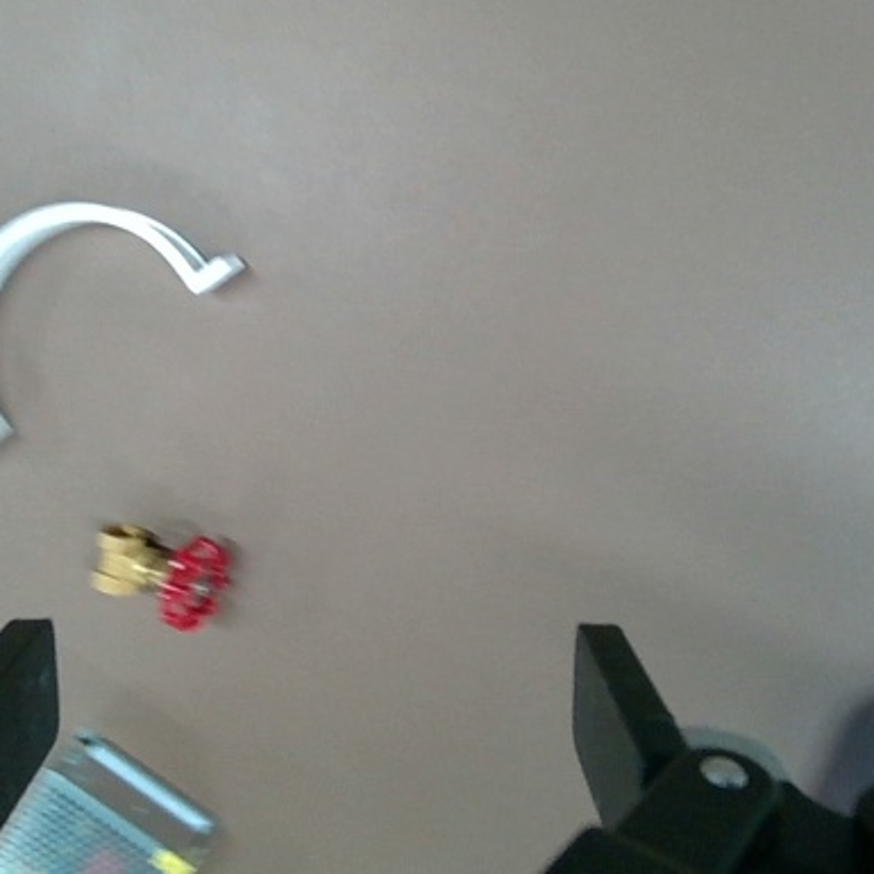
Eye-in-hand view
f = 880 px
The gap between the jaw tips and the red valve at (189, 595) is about 33.0 centimetres.
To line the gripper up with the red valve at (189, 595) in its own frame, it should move 8.8 centimetres left and 10.3 centimetres down.
